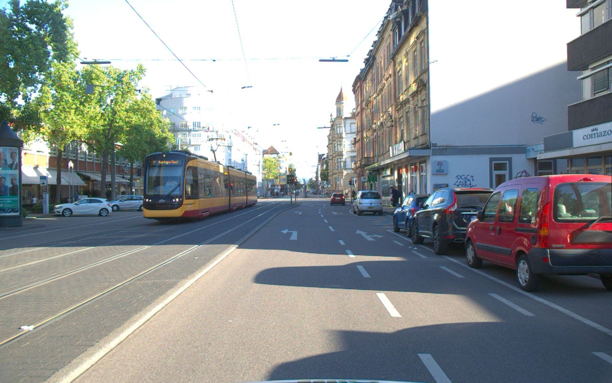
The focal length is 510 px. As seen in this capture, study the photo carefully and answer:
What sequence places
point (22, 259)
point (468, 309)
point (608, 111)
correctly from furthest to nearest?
point (608, 111) > point (22, 259) > point (468, 309)

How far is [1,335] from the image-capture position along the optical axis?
19.8 feet

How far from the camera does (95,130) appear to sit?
5210 cm

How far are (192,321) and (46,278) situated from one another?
5357 millimetres

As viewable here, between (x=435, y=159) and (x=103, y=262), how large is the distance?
24.4 meters

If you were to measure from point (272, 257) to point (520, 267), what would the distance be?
643 centimetres

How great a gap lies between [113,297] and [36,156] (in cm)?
4662

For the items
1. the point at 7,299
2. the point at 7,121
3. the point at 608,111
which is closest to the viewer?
the point at 7,299

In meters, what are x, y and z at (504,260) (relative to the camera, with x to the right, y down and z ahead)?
(3.47, 1.24, 9.26)

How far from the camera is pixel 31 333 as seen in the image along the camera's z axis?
242 inches

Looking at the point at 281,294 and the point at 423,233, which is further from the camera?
the point at 423,233

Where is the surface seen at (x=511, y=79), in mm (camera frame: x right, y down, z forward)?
(12841, -6600, 32904)

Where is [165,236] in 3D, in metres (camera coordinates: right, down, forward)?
(-5.62, 1.76, 19.86)

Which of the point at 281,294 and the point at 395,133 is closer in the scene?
the point at 281,294

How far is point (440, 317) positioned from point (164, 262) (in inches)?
293

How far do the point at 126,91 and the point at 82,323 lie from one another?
50699mm

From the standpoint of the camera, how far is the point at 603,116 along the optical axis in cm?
2310

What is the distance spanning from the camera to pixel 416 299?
797 centimetres

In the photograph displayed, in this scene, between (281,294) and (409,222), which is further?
(409,222)

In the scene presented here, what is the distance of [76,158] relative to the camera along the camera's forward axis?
5745cm

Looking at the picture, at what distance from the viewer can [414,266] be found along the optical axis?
11661 millimetres

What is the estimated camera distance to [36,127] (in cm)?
3579

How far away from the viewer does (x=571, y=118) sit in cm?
2585
